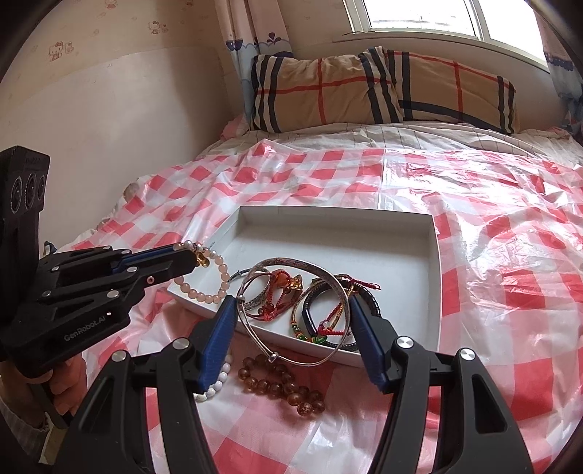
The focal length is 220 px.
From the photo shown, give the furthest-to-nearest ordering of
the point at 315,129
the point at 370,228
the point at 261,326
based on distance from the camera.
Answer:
the point at 315,129, the point at 370,228, the point at 261,326

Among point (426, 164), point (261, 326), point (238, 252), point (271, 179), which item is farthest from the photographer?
point (271, 179)

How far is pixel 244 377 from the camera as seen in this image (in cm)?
17.1

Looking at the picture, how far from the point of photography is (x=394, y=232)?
0.266 m

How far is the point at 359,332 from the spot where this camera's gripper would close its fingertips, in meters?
0.046

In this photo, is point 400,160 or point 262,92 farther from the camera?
point 262,92

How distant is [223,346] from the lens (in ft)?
0.291

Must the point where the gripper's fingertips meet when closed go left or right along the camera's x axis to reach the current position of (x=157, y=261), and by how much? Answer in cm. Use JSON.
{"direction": "left", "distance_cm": 8.9}

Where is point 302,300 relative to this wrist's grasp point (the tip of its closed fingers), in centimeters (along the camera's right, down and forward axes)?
(1.0, 2.2, 10.4)

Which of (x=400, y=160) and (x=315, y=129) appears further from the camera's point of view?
(x=315, y=129)

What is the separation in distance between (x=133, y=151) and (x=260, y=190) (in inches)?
24.77

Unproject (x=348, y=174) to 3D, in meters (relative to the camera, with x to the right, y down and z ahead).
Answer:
(0.126, -0.157, 0.474)

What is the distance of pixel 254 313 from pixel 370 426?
16.3cm

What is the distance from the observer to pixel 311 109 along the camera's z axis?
0.769 metres

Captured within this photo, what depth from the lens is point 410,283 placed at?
0.701 feet

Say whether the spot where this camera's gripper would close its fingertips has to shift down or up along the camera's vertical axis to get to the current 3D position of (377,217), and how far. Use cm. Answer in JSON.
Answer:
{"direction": "up", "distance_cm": 7.1}

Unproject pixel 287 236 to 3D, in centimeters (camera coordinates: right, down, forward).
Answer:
(-0.7, -1.2, 32.1)

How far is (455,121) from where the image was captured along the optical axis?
22.45 inches

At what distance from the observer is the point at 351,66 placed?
0.649 meters

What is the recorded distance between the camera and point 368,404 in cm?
13.7

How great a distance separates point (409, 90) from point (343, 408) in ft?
3.135

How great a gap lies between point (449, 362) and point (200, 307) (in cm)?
22.2

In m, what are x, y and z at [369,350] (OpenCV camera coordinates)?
(0.031, 0.043, 0.079)

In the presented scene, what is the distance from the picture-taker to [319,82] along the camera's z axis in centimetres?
71.1

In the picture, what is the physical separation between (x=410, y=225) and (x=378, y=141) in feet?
1.575

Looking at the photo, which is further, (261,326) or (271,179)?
(271,179)

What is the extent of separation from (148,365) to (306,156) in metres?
0.645
